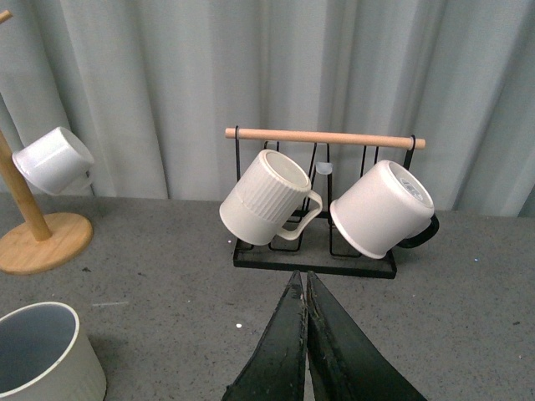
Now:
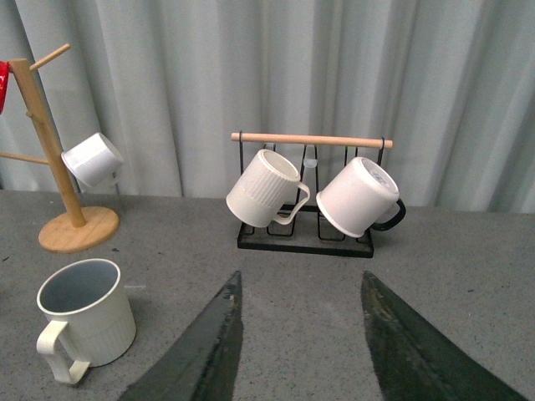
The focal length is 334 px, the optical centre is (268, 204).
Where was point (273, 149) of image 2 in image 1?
[276, 147]
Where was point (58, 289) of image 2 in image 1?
out of view
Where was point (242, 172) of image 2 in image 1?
[238, 175]
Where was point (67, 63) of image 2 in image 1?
[19, 41]
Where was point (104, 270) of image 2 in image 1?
[60, 317]
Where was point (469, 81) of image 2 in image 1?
[512, 64]
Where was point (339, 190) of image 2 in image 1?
[361, 203]
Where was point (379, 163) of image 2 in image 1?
[406, 166]
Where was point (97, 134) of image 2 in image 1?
[58, 130]
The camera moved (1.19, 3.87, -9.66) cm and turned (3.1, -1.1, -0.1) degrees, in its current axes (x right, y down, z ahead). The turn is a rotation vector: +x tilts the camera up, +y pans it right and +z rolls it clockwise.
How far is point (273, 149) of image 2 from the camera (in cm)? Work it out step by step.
Same point in image 1: (276, 147)
Lens distortion: small
Without the rotation = (276, 147) rotated by (-3.1, 1.1, 0.1) degrees = (282, 165)
Disparity in y = 165 - 149 = 16 px
Pixels from centre = 165 - 204 = -39 px
Depth = (focal length × move down - pixels from centre × move ahead) / disparity = (334 × 3.87 - (-39) × (-9.66)) / 16 = (1292.58 - 376.74) / 16 = 915.84 / 16 = 57.2 cm
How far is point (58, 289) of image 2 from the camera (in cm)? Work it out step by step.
Same point in image 1: out of view, so can't triangulate
Estimated depth ≈ 37.0 cm
